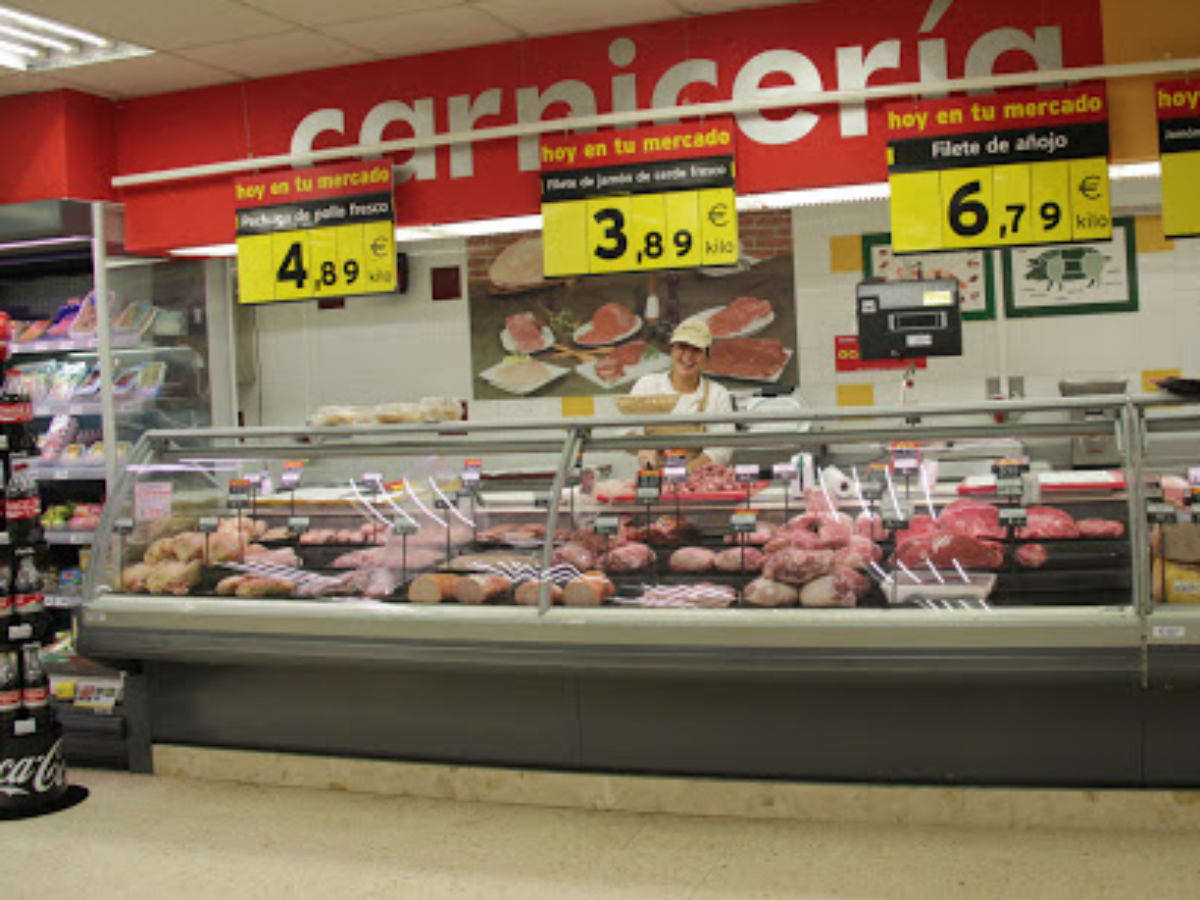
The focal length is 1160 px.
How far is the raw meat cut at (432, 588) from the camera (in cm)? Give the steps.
Endpoints: (407, 588), (455, 588)
Real size ~ 16.9 cm
Apparent size = 455 - 407 = 48 px
Distance from the camera = focal length * real size / apparent size = 1160 * 16.9 / 48 = 408.4 cm
